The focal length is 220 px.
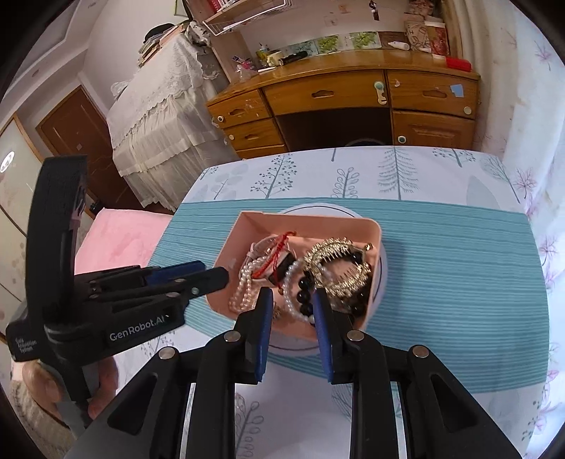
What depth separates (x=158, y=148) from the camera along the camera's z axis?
1117mm

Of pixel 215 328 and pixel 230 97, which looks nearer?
pixel 215 328

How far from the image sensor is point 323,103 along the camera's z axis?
2.331ft

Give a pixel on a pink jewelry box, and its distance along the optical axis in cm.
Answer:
(374,230), 20.9 cm

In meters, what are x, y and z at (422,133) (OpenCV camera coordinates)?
(0.496, -0.415, 0.634)

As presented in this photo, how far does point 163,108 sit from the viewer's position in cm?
91.0

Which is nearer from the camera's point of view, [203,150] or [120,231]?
[120,231]

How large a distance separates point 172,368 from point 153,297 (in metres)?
0.056

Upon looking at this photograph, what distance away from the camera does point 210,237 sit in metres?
0.349

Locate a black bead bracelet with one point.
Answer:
(304,290)

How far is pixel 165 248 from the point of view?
0.385 m

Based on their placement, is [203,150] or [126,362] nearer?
[126,362]

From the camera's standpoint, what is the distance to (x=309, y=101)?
722 mm

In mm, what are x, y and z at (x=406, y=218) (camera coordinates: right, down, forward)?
(144, -31, 246)

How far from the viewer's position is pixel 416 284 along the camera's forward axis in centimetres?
19.9

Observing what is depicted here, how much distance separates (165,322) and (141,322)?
0.013 metres

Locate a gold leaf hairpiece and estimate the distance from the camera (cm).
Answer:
[335,261], 24.5 cm

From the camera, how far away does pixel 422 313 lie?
0.593ft

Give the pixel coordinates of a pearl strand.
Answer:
(244, 279)

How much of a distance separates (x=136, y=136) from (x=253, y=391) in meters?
1.739

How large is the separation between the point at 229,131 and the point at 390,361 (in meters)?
1.169
